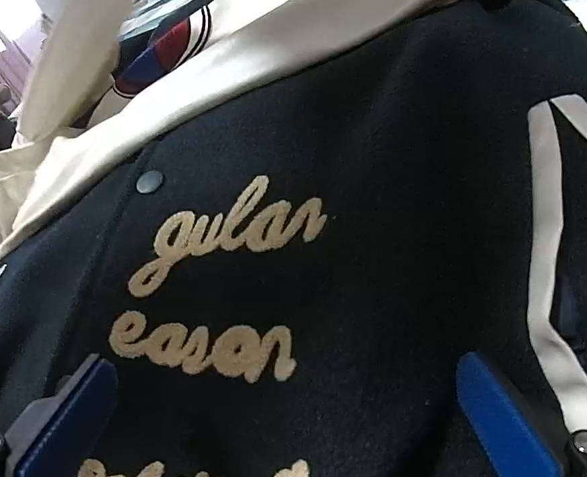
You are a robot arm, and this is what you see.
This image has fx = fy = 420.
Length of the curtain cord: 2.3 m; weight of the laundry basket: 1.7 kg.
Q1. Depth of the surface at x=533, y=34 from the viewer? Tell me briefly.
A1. The depth of the surface at x=533, y=34 is 13.0 centimeters.

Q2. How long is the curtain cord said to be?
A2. 2.3 m

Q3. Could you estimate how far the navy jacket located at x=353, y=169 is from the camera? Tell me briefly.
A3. The camera sees the navy jacket located at x=353, y=169 at a depth of 14.2 centimeters.

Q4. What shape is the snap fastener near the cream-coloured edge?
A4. It is round, like a small disc.

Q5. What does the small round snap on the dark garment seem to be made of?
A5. It looks like it is made of dull grey metal.

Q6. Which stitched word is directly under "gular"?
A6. The word "eason"

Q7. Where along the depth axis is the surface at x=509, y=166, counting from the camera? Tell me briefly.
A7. The surface at x=509, y=166 is at a depth of 11.0 centimeters.

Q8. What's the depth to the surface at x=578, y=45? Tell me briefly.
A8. In this image, the depth of the surface at x=578, y=45 is roughly 11.5 centimeters.

